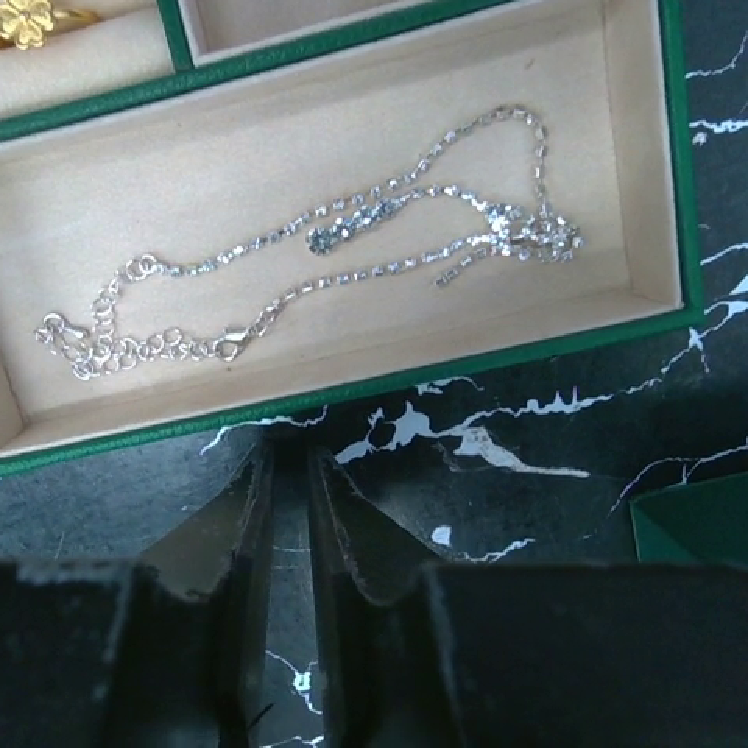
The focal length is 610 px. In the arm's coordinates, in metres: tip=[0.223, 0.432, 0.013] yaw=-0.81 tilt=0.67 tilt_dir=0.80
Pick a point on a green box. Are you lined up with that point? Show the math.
Green box: at (371, 35)
Going straight down, the gripper lands at: (289, 455)
Offset right in the picture: about 0.016 m
Offset up in the picture: about 0.088 m
Picture right, in the arm's axes = (cos(yaw), sin(yaw)) = (cos(-0.81), sin(-0.81)) = (0.689, -0.724)
Picture up, in the arm's axes = (-sin(yaw), cos(yaw)) = (0.724, 0.689)
Move = offset right * picture right + offset up * picture up = 0.016 * (0.689, -0.724) + 0.088 * (0.724, 0.689) = (0.075, 0.049) m
Goal = tip + move = (0.223, 0.432) + (0.075, 0.049) = (0.298, 0.481) m
Distance to move = sqrt(0.075^2 + 0.049^2) = 0.090 m
Lined up (within 0.02 m)? 0.090 >= 0.02, so no
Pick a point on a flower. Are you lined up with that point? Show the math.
Flower: at (25, 22)
Going straight down, the gripper lands at: (289, 455)
Offset right in the picture: about -0.045 m
Offset up in the picture: about 0.090 m
Picture right, in the arm's axes = (cos(yaw), sin(yaw)) = (cos(-0.81), sin(-0.81)) = (0.689, -0.724)
Picture up, in the arm's axes = (-sin(yaw), cos(yaw)) = (0.724, 0.689)
Move = offset right * picture right + offset up * picture up = -0.045 * (0.689, -0.724) + 0.090 * (0.724, 0.689) = (0.034, 0.095) m
Goal = tip + move = (0.223, 0.432) + (0.034, 0.095) = (0.257, 0.527) m
Distance to move = sqrt(0.034^2 + 0.095^2) = 0.101 m
Lined up (within 0.02 m)? 0.101 >= 0.02, so no
